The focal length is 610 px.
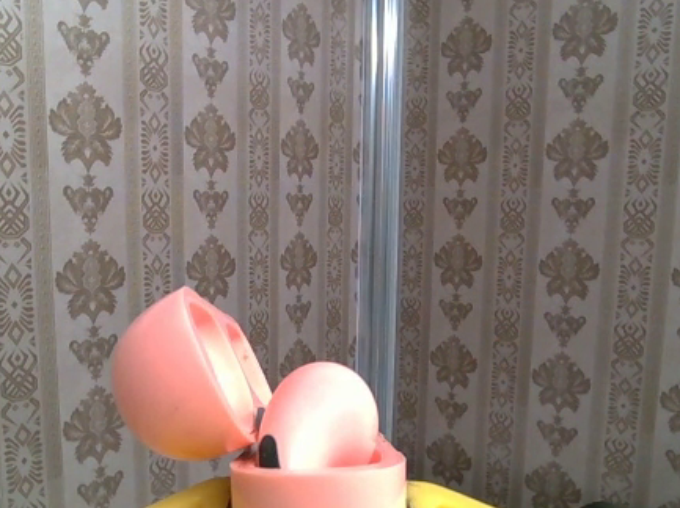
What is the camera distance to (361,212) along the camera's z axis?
0.860 meters

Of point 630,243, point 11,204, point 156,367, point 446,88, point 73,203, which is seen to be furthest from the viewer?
point 446,88

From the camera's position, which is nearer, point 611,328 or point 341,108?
point 611,328

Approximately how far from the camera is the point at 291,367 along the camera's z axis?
2.506ft

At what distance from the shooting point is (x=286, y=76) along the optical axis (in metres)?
0.729

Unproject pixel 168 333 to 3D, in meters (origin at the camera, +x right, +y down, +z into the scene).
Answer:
(-0.022, 0.010, 0.078)

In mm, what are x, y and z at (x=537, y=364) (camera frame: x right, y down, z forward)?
(240, 135, 749)

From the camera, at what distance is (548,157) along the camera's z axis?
0.734 meters

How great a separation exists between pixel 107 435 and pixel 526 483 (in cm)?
51.3

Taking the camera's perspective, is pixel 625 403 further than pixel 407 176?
No

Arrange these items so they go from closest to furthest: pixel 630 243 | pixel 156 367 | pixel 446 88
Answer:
1. pixel 156 367
2. pixel 630 243
3. pixel 446 88

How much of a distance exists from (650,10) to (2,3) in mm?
620

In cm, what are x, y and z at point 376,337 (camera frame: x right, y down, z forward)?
(5.1, 12.0, 86.8)

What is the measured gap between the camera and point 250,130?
0.687 metres

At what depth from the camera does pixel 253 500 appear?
67 millimetres

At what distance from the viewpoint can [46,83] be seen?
0.499 m

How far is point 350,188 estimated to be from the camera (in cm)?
84.2

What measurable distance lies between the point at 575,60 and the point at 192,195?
45.3cm

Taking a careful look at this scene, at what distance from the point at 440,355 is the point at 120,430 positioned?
43.6cm

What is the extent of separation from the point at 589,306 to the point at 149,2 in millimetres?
565

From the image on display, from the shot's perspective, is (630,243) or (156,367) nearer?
(156,367)

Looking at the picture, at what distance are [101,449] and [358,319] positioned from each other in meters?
0.416

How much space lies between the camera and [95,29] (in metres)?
0.531
